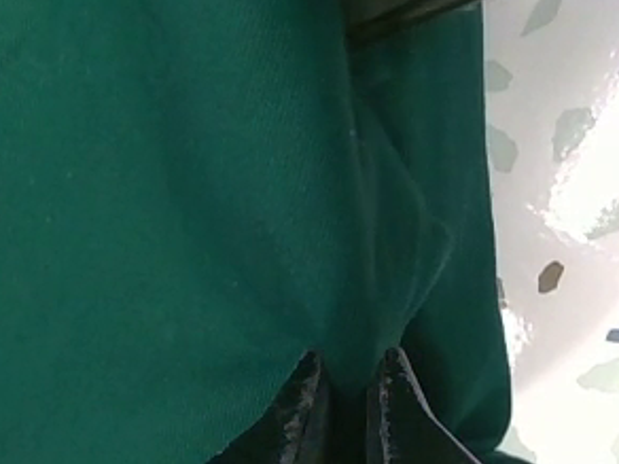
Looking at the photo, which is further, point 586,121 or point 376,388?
point 586,121

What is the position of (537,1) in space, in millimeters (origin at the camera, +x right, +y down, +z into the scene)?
(63, -64, 223)

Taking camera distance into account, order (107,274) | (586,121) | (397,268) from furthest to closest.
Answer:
1. (586,121)
2. (107,274)
3. (397,268)

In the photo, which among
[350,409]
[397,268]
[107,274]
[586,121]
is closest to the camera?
[350,409]

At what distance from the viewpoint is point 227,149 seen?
0.509 ft

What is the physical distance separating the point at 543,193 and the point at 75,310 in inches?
5.13

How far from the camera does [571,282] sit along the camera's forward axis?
23.8 cm

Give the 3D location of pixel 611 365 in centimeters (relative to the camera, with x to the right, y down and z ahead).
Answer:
(9.1, 4.0, 24.1)

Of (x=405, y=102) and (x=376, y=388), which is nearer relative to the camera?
(x=376, y=388)

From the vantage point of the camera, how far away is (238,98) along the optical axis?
0.15 m

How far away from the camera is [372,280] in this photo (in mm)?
144

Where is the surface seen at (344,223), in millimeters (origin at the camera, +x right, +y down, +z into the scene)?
(6, -1, 143)

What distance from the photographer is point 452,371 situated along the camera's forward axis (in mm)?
184

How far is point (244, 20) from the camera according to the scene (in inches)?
5.80

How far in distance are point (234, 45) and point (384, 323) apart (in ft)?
0.18

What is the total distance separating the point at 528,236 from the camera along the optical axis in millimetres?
237

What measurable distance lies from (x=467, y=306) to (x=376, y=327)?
5.4cm

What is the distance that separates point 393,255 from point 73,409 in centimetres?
8.2

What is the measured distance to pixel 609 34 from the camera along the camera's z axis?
22.2cm

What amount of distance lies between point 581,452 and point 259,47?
0.559 ft

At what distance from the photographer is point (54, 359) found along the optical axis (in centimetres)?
18.8

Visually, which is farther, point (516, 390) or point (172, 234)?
point (516, 390)

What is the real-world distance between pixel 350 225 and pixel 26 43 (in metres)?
0.08
